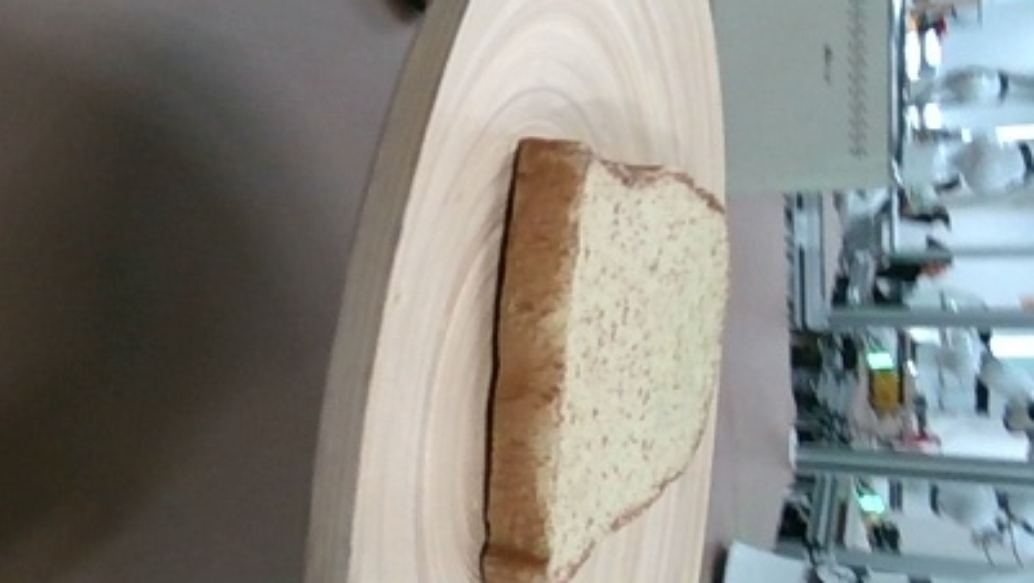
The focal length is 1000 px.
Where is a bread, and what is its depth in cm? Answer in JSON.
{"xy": [604, 365], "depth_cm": 26.3}
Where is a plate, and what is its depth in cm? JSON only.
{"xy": [565, 11], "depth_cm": 23.9}
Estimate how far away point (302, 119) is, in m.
0.35
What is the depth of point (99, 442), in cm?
26.8
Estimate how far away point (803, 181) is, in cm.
91.8
